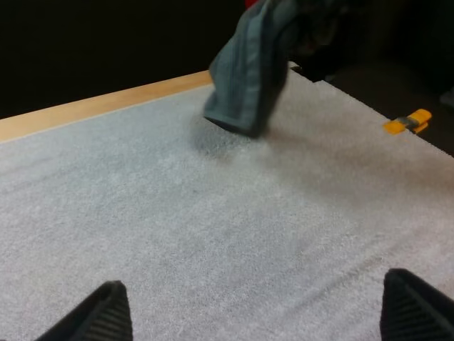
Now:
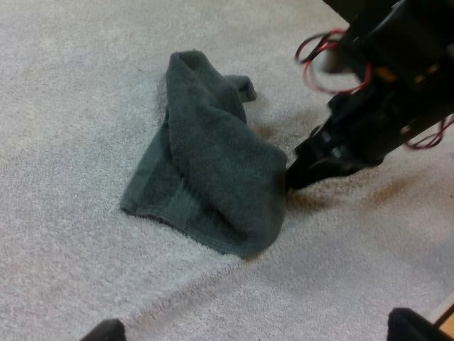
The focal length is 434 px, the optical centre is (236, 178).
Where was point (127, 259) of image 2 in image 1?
out of view
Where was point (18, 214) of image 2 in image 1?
out of view
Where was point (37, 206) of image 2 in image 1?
out of view
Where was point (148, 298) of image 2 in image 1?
out of view
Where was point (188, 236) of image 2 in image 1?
out of view
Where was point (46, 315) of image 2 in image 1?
out of view
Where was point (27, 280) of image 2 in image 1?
out of view
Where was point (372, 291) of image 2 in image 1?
out of view
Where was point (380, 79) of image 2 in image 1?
moved
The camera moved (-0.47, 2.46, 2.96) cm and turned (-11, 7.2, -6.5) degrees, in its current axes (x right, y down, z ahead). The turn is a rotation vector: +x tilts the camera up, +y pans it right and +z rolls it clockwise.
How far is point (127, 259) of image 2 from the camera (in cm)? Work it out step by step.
Same point in image 1: out of view, so can't triangulate
Depth by eye ≈ 35.7 cm
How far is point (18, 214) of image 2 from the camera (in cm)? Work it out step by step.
Same point in image 1: out of view, so can't triangulate
Depth by eye ≈ 35.2 cm
